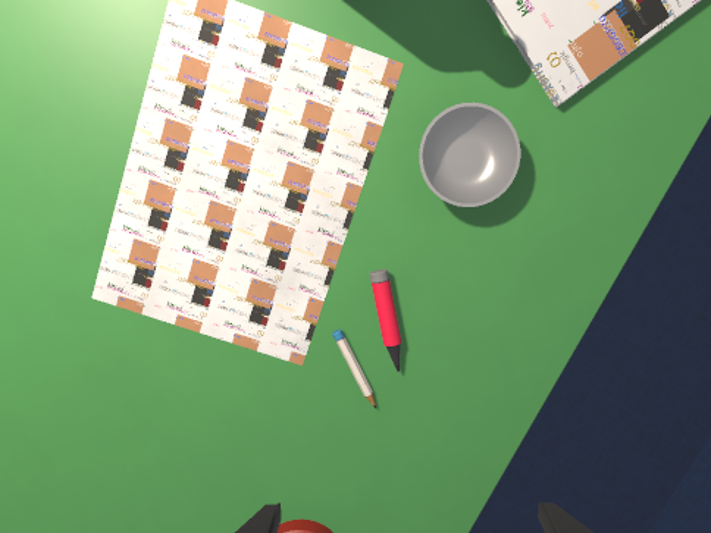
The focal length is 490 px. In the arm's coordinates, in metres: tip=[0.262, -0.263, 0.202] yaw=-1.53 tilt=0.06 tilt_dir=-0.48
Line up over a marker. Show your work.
Marker: pixel (387, 313)
Spot straight below the gripper: (383, 322)
Offset right in the picture ≈ 0.004 m
Offset up in the picture ≈ 0.009 m
Picture right, in the arm's axes = (cos(yaw), sin(yaw)) = (cos(-1.53), sin(-1.53)) = (0.041, -0.999)
Picture up, in the arm's axes = (-sin(yaw), cos(yaw)) = (0.999, 0.041)
Move = offset right × picture right + offset up × picture up = 0.004 × (0.041, -0.999) + 0.009 × (0.999, 0.041) = (0.009, -0.004) m
New position = tip + move = (0.262, -0.263) + (0.009, -0.004) = (0.271, -0.267) m
Distance to move = √(0.009² + (-0.004)²) = 0.010 m
Lined up already (within 0.02 m)? 0.010 < 0.02, so yes
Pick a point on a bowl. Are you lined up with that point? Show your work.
Bowl: pixel (469, 154)
Spot straight below the gripper: (383, 322)
Offset right in the picture ≈ 0.081 m
Offset up in the picture ≈ 0.153 m
Picture right, in the arm's axes = (cos(yaw), sin(yaw)) = (cos(-1.53), sin(-1.53)) = (0.041, -0.999)
Picture up, in the arm's axes = (-sin(yaw), cos(yaw)) = (0.999, 0.041)
Move = offset right × picture right + offset up × picture up = 0.081 × (0.041, -0.999) + 0.153 × (0.999, 0.041) = (0.156, -0.075) m
New position = tip + move = (0.262, -0.263) + (0.156, -0.075) = (0.418, -0.338) m
Distance to move = √(0.156² + (-0.075)²) = 0.173 m
Lined up (within 0.02 m)? 0.173 ≥ 0.02, so no
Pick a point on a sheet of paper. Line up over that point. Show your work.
Sheet of paper: pixel (243, 175)
Spot straight below the gripper: (383, 322)
Offset right in the picture ≈ -0.127 m
Offset up in the picture ≈ 0.137 m
Picture right, in the arm's axes = (cos(yaw), sin(yaw)) = (cos(-1.53), sin(-1.53)) = (0.041, -0.999)
Picture up, in the arm's axes = (-sin(yaw), cos(yaw)) = (0.999, 0.041)
Move = offset right × picture right + offset up × picture up = -0.127 × (0.041, -0.999) + 0.137 × (0.999, 0.041) = (0.132, 0.132) m
New position = tip + move = (0.262, -0.263) + (0.132, 0.132) = (0.394, -0.131) m
Distance to move = √(0.132² + 0.132²) = 0.187 m
Lined up already (within 0.02 m)? 0.187 ≥ 0.02, so no
